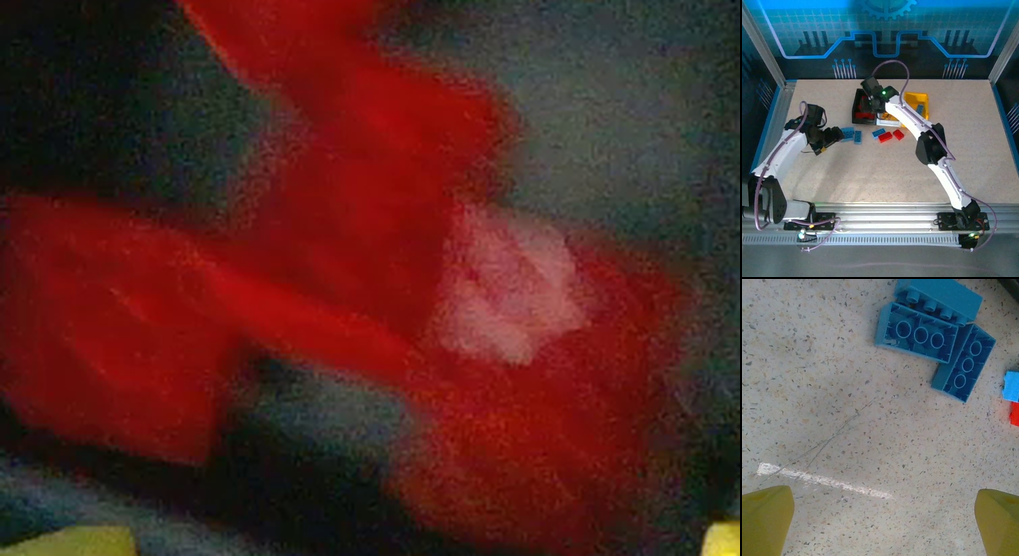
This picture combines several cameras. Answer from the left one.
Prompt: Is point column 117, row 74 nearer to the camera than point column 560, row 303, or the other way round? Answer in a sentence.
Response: Of point column 560, row 303 and point column 117, row 74, the lower depth value goes to point column 560, row 303.

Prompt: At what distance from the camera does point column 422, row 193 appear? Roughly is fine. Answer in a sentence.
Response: From the lens, point column 422, row 193 is about 6 inches away.

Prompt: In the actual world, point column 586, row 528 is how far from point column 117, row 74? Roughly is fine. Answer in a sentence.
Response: A string stretched from point column 586, row 528 to point column 117, row 74 would measure 4 inches.

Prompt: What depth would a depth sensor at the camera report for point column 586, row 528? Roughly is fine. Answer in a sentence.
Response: The distance between the lens and point column 586, row 528 is 6 inches.

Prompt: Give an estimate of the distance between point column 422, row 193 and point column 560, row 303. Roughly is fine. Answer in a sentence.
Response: Point column 422, row 193 and point column 560, row 303 are 1 inch apart.

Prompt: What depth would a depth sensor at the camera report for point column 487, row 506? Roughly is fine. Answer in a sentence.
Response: Point column 487, row 506 sits 6 inches from the camera.

